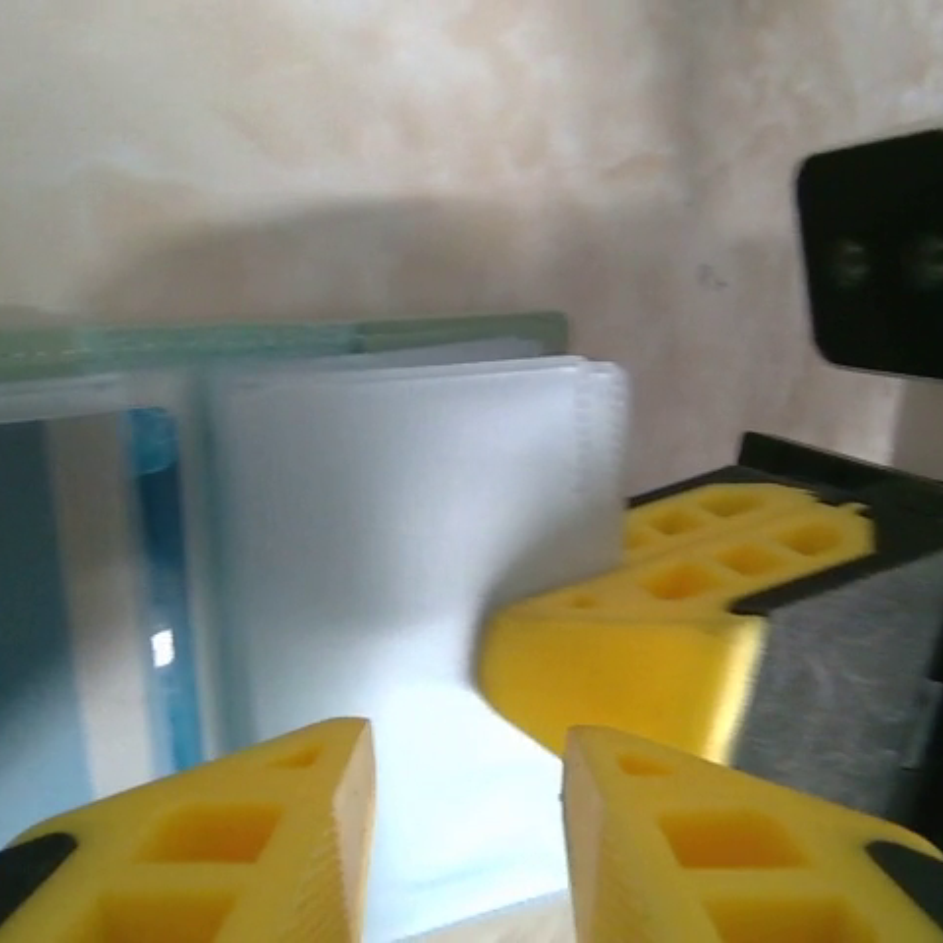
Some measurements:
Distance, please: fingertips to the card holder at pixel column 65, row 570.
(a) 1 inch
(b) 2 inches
b
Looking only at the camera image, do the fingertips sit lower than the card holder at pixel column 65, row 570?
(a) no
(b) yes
b
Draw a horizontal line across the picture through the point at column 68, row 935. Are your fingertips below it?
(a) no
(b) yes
a
